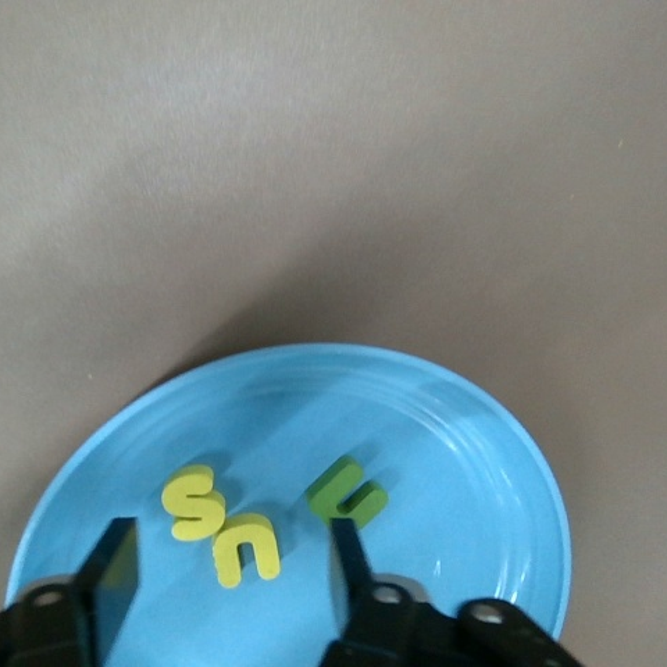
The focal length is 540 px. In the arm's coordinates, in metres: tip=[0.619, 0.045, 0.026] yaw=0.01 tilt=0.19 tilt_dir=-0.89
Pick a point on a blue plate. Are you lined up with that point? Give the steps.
Blue plate: at (474, 524)
Spot straight below the gripper: (228, 498)
Offset right in the picture ≈ 0.094 m
Offset up in the picture ≈ -0.019 m
Picture right, in the arm's axes = (cos(yaw), sin(yaw)) = (cos(0.01), sin(0.01)) = (1.000, 0.010)
Picture up, in the arm's axes = (-sin(yaw), cos(yaw)) = (-0.010, 1.000)
Move = offset right * picture right + offset up * picture up = 0.094 * (1.000, 0.010) + (-0.019) * (-0.010, 1.000) = (0.094, -0.018) m
Goal = tip + move = (0.619, 0.045) + (0.094, -0.018) = (0.713, 0.027) m
Length of the move = sqrt(0.094^2 + (-0.018)^2) = 0.096 m
Lined up (within 0.02 m)? 0.096 >= 0.02, so no
